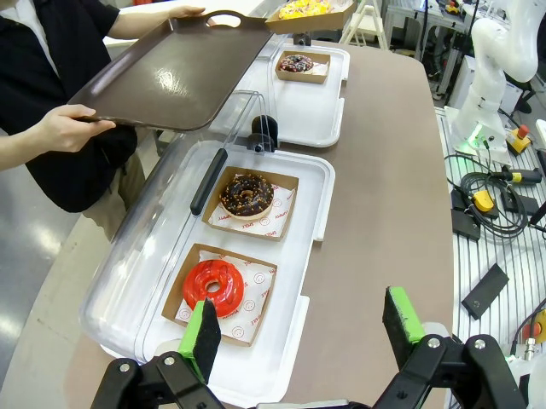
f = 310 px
The image puts the spot at pixel (85, 285) at a depth of 1386 mm.
Taking the spot at pixel (305, 226) as the reference, the spot at pixel (130, 175) is farther away by 416 mm.
From the viewpoint of this photo, the spot at pixel (502, 32) is 549 mm away.
Between the spot at pixel (502, 32) and the spot at pixel (130, 175), the distance is 1204 mm.
